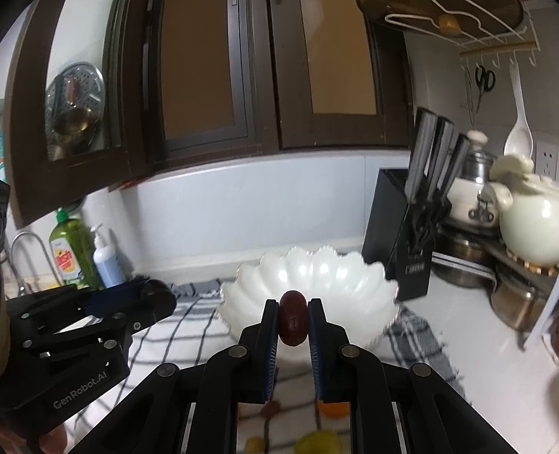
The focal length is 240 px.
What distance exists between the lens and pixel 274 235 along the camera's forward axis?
1.717 feet

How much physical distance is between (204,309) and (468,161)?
58.9 cm

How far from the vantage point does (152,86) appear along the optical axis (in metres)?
0.500

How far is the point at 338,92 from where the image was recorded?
1.627ft

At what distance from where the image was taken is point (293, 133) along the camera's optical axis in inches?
20.04

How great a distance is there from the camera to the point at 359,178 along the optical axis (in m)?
0.492

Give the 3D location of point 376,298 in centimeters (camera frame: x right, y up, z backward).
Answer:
(15.9, -11.6, -35.3)

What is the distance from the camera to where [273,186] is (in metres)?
0.484

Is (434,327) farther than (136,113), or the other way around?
(136,113)

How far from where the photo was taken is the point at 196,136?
0.569 metres

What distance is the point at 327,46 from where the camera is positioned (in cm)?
45.1

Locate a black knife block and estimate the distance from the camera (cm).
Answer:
[405, 223], 32.4 cm

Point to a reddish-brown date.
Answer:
[293,318]

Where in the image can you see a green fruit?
(317, 447)

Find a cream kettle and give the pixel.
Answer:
[532,227]

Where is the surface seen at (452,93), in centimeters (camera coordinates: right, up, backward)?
(42.0, 34.5, -40.3)

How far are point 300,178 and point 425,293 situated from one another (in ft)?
1.122

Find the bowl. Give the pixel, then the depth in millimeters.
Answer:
(328,277), 448 millimeters

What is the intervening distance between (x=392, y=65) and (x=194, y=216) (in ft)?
2.014

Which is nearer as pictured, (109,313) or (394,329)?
(109,313)

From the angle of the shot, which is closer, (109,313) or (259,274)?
(109,313)

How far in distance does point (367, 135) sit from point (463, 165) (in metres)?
0.245
